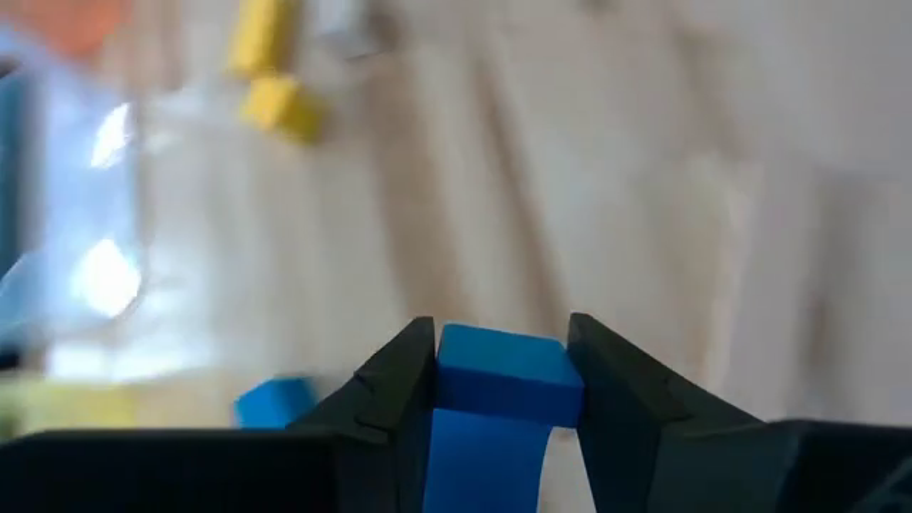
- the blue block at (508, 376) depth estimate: 8.5 centimetres.
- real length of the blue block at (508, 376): 2.7 centimetres.
